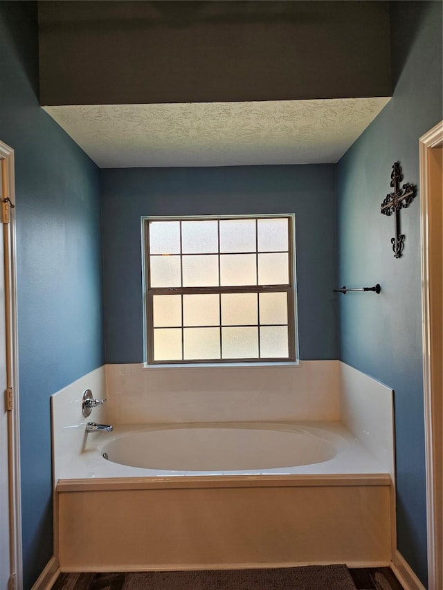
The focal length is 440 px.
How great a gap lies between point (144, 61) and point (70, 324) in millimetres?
1490

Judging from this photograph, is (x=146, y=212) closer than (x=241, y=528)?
No

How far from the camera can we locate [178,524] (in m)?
2.28

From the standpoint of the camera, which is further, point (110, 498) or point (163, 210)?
point (163, 210)

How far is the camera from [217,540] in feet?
7.48

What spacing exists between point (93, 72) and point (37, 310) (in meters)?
1.23

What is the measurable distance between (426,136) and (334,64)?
0.69m

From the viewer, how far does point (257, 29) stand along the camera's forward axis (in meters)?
2.18

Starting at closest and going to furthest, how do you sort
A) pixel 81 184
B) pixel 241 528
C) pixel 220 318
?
pixel 241 528 → pixel 81 184 → pixel 220 318

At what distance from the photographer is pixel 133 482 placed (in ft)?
7.52

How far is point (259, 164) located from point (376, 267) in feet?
4.20

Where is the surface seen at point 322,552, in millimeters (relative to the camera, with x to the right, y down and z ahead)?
(527, 1347, 2281)

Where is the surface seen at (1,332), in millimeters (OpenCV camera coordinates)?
(-909, 155, 1804)

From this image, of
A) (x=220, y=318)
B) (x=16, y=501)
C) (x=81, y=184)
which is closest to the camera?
(x=16, y=501)

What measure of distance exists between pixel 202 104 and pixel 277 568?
2421 millimetres

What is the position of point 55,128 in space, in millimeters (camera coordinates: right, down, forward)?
(-914, -916, 2395)

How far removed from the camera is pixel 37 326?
83.8 inches

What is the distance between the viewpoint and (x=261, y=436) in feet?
10.1

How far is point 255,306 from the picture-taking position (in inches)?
134

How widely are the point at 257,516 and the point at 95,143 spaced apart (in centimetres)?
238

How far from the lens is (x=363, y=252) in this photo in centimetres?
270

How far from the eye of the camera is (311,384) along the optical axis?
10.7ft

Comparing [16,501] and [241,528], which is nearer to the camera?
[16,501]
